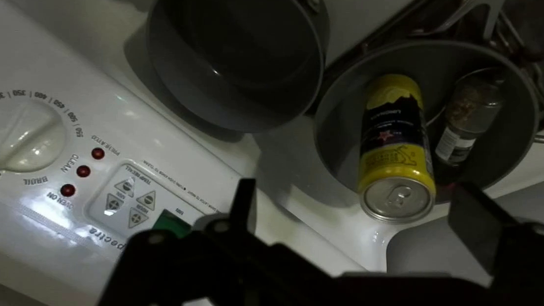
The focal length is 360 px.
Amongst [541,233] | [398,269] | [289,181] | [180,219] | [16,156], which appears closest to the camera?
[541,233]

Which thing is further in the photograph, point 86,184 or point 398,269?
point 398,269

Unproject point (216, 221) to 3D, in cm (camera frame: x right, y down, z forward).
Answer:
(-1.8, 2.2, 11.6)

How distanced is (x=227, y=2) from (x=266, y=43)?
5.7 cm

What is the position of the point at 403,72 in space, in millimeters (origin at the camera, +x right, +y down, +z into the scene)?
(130, -79, 351)

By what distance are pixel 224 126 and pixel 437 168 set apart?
0.23 m

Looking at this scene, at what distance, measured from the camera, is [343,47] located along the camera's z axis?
0.39m

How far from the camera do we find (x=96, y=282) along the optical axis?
284 mm

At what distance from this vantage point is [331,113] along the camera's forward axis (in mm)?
385

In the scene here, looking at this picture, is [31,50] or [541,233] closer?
[541,233]

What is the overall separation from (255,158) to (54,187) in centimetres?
24.1

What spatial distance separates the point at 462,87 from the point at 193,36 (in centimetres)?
28.4

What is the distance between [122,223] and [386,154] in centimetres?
21.7

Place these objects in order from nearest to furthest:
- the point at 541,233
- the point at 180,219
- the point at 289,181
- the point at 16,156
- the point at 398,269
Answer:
the point at 541,233 < the point at 16,156 < the point at 180,219 < the point at 289,181 < the point at 398,269

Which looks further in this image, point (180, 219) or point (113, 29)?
point (113, 29)

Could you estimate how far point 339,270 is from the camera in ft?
1.41

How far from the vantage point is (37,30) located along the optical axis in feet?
0.94

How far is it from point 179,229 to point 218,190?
0.05 metres

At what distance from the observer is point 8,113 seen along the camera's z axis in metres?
0.26

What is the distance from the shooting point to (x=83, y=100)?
0.963ft

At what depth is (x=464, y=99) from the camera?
1.061 ft

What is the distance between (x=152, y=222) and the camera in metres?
0.31

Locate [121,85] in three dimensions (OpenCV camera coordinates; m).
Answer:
(-0.128, -0.057, 0.315)
